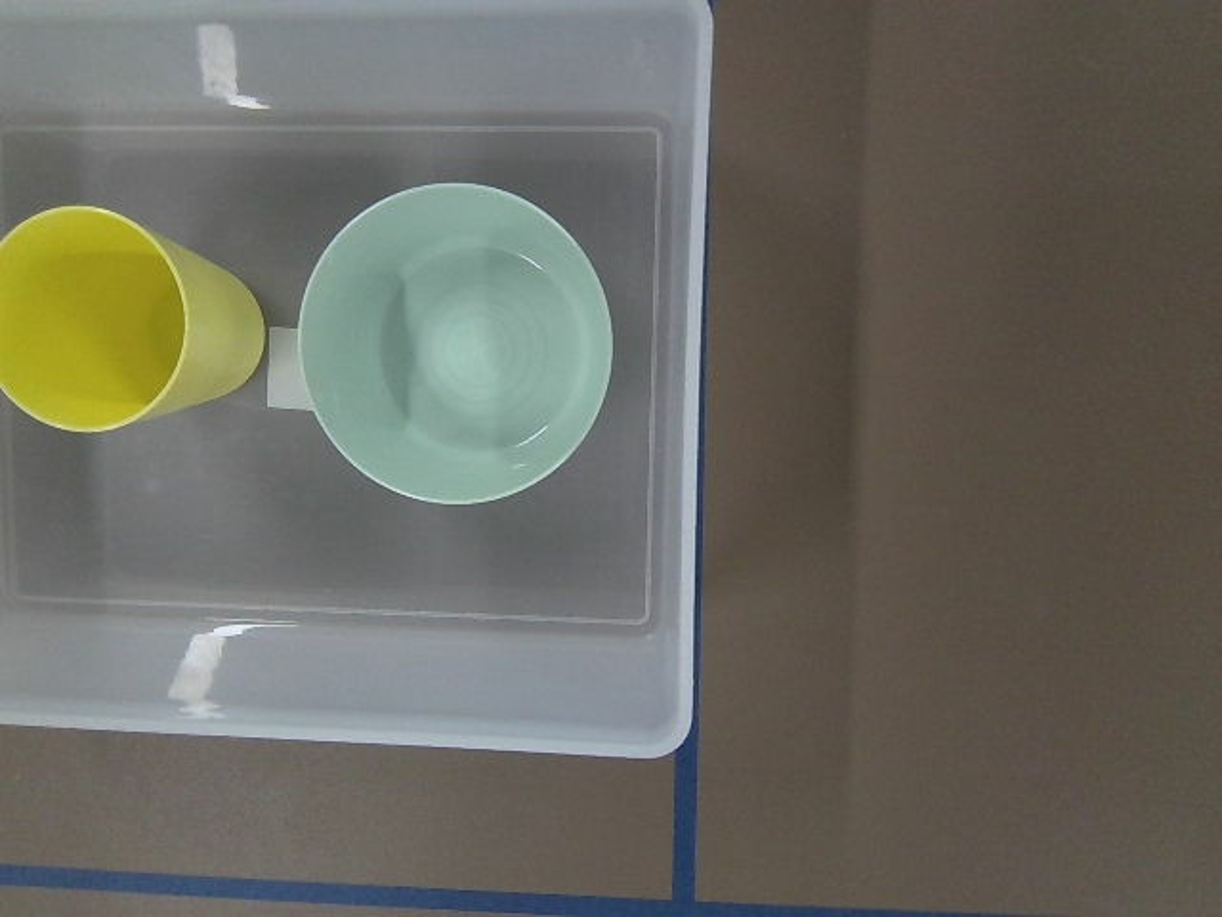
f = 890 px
depth check: the frosted-white box vs the yellow cup, which is farther
Answer: yellow cup
need width of the pale mint-green bowl
Answer in centimeters. No need to be exact. Just the number.
Answer: 12
What's the depth to the pale mint-green bowl, in centimeters? No need to be exact. Just the number.
Answer: 38
